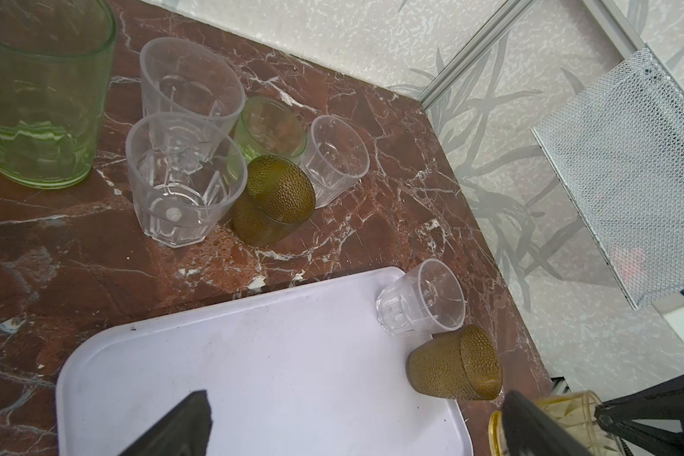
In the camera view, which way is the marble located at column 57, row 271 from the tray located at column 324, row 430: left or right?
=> left
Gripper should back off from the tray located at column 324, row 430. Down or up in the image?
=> up
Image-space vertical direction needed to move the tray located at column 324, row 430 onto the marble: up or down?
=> up
